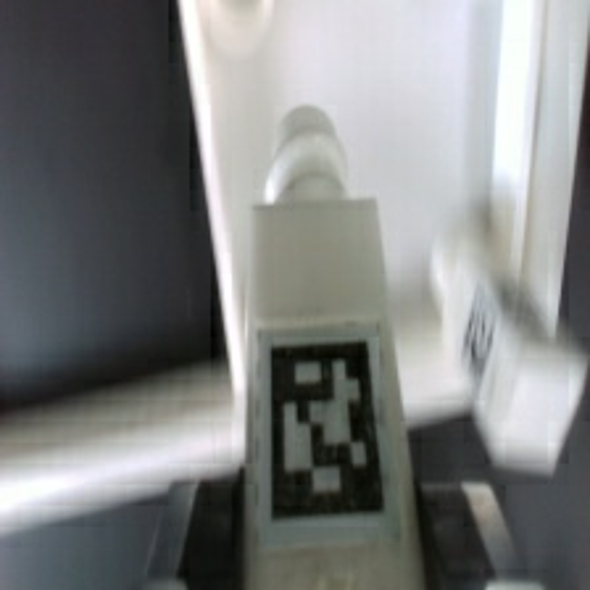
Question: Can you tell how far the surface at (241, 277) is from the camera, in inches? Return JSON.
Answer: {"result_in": 9.7}

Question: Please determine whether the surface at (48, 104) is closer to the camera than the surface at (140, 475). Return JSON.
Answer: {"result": true}

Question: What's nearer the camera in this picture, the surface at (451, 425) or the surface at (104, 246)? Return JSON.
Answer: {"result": "surface at (104, 246)"}

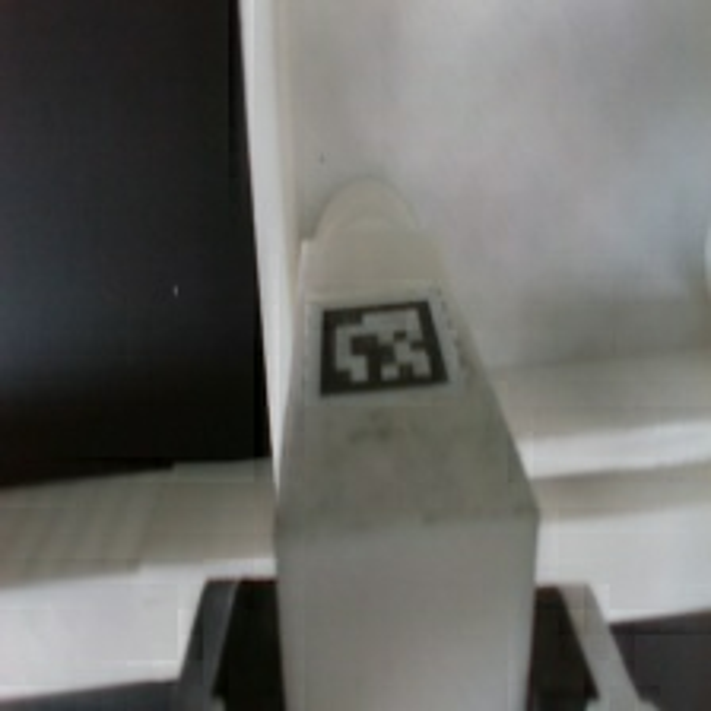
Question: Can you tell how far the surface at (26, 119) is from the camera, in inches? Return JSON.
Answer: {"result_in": 5.3}

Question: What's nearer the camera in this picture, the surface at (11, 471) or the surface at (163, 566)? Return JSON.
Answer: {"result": "surface at (163, 566)"}

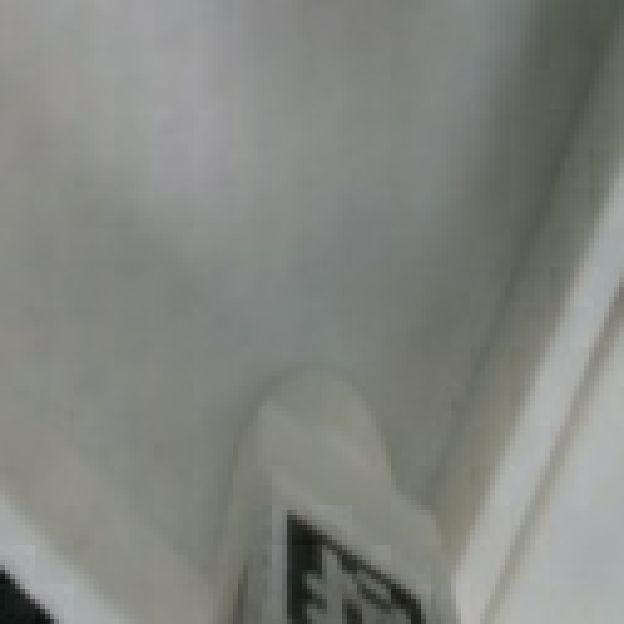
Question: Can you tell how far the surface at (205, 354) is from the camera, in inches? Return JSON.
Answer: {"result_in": 6.1}

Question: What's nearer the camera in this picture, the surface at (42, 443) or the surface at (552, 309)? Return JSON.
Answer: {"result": "surface at (552, 309)"}

